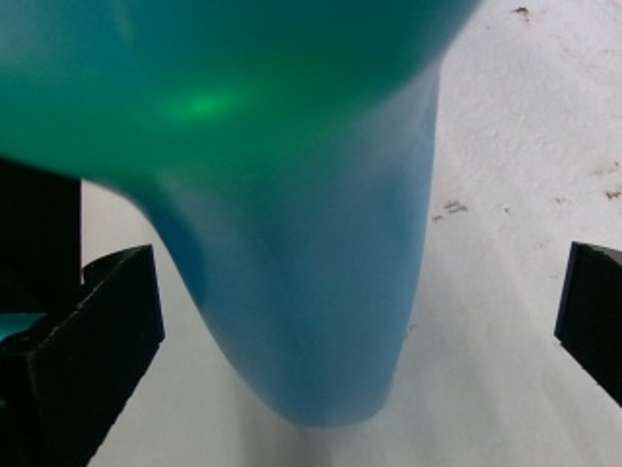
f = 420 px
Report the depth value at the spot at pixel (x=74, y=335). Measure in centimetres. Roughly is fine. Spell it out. Seven centimetres.
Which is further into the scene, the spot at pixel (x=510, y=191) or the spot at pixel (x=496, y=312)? The spot at pixel (x=510, y=191).
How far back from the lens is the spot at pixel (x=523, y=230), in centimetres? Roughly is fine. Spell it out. Seventeen centimetres.
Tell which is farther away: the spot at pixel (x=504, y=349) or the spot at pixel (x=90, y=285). The spot at pixel (x=504, y=349).
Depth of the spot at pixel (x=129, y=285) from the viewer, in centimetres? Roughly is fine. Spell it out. Nine centimetres.
